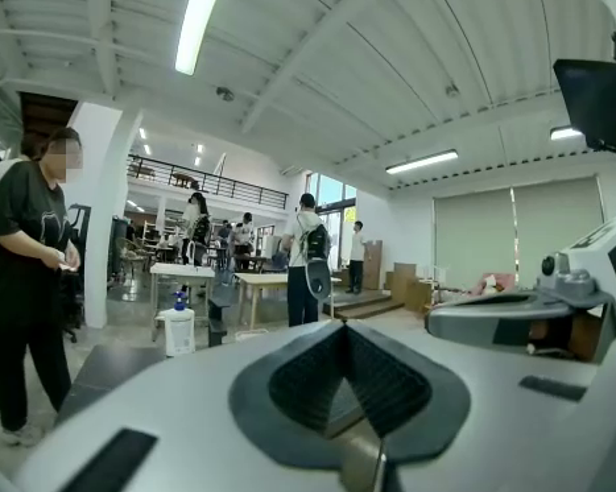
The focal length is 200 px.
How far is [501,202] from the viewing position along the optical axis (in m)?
2.19

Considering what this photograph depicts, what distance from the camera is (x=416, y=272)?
3.06 m

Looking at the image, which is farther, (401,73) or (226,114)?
(226,114)

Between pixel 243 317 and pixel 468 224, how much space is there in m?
3.64

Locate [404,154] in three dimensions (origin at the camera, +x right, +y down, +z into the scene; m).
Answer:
(1.388, -1.339, 2.499)

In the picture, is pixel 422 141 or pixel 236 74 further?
pixel 422 141

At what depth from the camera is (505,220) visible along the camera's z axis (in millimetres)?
2143

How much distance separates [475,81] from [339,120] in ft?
5.14

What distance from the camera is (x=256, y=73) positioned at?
1497 millimetres

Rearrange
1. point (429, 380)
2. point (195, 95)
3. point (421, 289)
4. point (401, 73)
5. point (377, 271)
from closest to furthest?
point (429, 380) → point (401, 73) → point (195, 95) → point (421, 289) → point (377, 271)

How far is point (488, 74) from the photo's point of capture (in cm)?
91.3

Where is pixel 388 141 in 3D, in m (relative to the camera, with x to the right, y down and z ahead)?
(1.098, -1.468, 2.399)

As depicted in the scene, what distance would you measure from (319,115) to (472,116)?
71.26 inches

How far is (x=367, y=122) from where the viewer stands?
206.4cm

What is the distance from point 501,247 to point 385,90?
111.45 inches

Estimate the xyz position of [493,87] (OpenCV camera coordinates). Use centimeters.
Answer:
(170.4, -149.3, 101.3)

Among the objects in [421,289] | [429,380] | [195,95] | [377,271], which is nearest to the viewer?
[429,380]

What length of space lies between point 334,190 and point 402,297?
247.1 cm

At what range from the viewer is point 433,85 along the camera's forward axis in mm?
1281

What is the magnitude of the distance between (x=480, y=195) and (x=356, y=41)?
116.99 inches

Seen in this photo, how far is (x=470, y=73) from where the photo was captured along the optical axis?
3.257 feet

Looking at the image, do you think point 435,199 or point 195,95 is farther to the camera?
point 435,199

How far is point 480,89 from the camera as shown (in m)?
1.10
